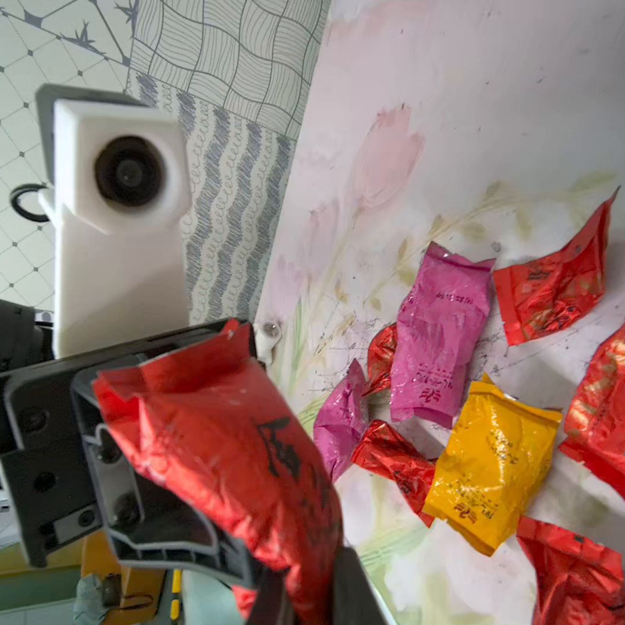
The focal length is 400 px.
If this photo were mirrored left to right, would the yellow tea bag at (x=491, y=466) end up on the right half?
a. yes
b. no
b
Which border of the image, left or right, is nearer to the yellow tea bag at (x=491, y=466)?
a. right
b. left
a
